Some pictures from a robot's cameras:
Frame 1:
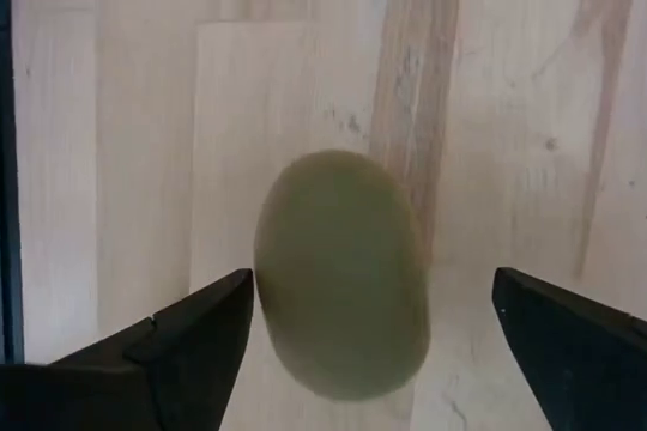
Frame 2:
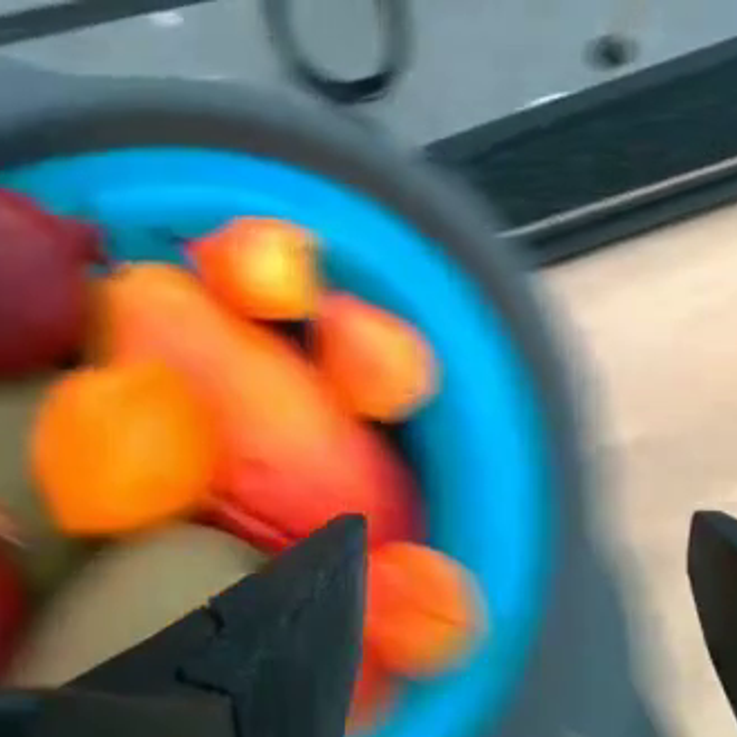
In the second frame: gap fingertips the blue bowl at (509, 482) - 3 in
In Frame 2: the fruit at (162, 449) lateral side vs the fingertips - left
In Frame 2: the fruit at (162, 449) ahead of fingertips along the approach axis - 2 in
